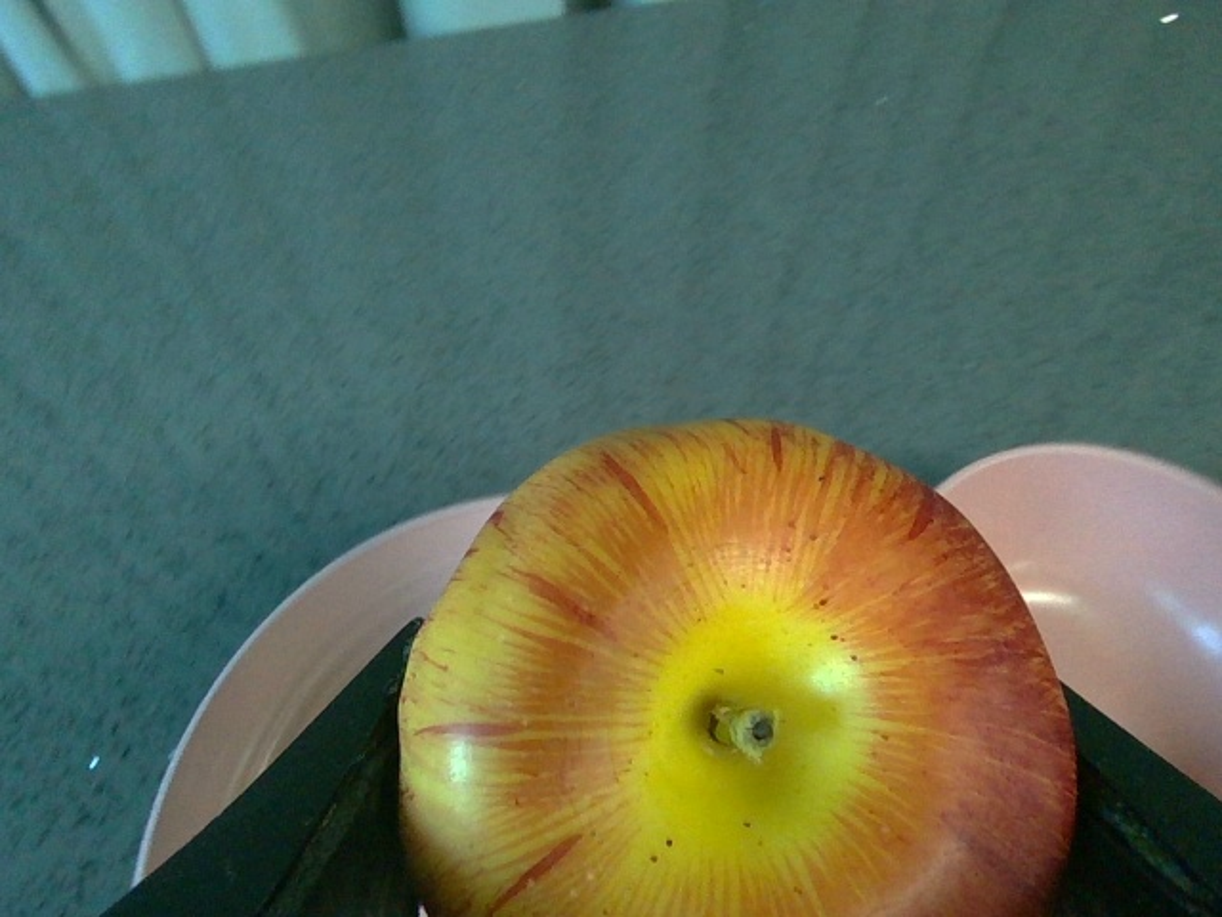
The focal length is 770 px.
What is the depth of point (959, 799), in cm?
6.4
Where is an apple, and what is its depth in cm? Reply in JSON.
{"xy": [736, 679], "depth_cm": 6.9}
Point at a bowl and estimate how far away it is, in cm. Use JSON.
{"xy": [1129, 554], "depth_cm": 24.0}
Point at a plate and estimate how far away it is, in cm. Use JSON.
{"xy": [289, 648], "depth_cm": 21.8}
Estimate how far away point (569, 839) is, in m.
0.062
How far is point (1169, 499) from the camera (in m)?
0.225
